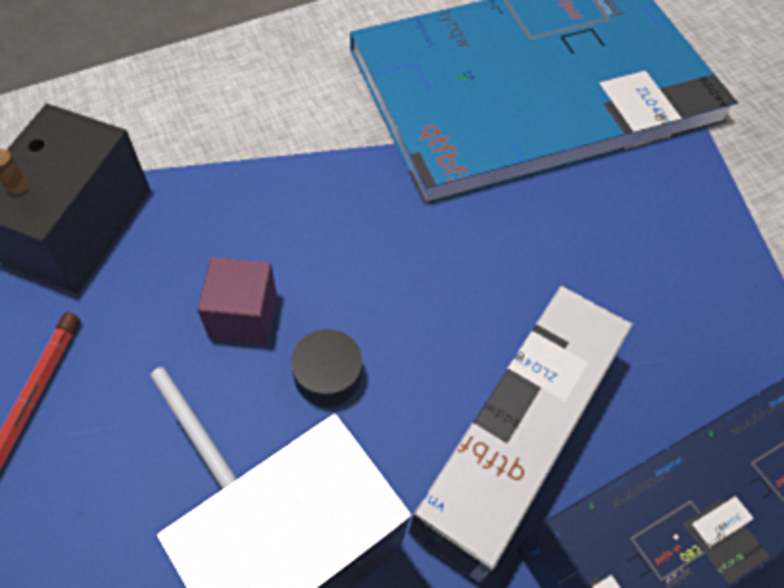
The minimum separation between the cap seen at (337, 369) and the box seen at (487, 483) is 2.2 in.
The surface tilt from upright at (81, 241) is 0°.
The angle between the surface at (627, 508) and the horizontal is 0°.
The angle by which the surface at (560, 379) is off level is 0°.
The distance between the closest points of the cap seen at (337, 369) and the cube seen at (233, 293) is 0.7 in.
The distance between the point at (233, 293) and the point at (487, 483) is 5.6 in.
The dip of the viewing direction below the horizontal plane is 59°.
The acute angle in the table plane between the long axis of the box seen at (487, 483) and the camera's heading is 29°.
